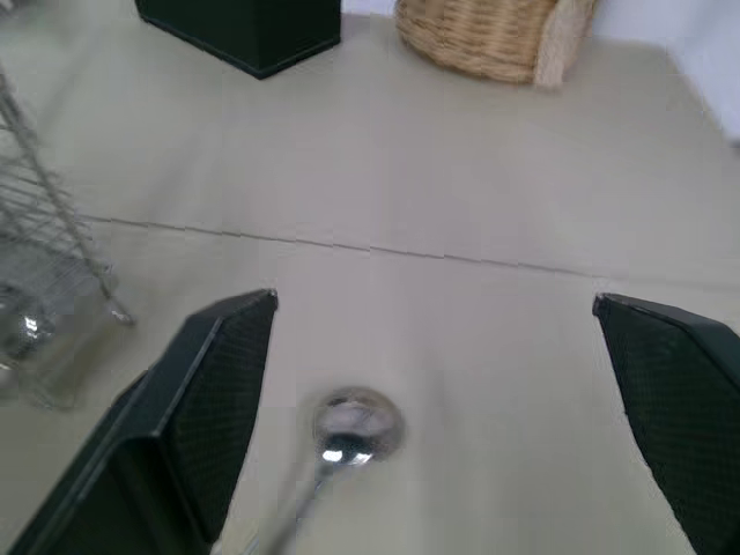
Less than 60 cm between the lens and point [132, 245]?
Yes

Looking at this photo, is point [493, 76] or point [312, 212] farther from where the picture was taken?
Point [493, 76]

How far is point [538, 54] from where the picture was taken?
45.3 cm

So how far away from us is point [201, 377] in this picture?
6.5 cm

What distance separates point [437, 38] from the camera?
43.9 cm

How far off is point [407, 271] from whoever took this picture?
28.1 cm

